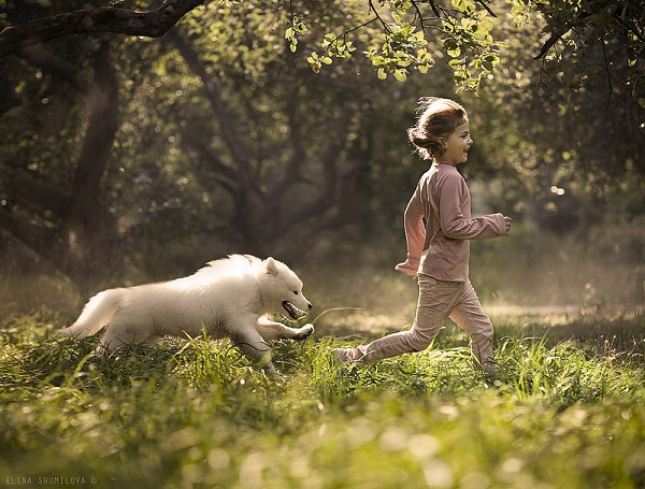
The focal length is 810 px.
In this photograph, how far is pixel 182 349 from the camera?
18.3 ft

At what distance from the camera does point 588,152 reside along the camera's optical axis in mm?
12727

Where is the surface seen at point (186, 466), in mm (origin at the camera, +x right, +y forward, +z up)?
(-576, 3410, -942)

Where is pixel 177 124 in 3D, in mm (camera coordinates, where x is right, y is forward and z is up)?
(-3313, 18453, 2759)

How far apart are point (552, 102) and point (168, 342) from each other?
8326 mm

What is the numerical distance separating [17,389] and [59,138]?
785 centimetres

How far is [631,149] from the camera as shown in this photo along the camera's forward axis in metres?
11.9

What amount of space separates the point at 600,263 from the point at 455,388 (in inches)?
473

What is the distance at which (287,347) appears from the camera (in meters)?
6.88

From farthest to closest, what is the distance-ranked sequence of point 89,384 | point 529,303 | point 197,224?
point 197,224 > point 529,303 > point 89,384

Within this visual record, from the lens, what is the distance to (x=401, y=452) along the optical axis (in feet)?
10.8

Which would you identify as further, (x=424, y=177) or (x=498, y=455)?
(x=424, y=177)

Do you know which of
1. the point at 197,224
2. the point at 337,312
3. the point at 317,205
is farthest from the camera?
the point at 317,205

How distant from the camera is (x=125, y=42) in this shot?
11539 mm

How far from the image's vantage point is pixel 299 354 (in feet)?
21.5

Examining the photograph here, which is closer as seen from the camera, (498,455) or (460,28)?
(498,455)

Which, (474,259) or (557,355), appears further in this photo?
(474,259)

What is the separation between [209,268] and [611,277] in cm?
945

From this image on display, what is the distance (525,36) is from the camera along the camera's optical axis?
12852 mm

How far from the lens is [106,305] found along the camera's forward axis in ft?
20.4

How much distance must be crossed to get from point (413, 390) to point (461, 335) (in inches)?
120

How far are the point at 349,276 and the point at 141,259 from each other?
14.8 ft

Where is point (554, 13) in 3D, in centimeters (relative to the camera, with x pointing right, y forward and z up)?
(175, 608, 175)
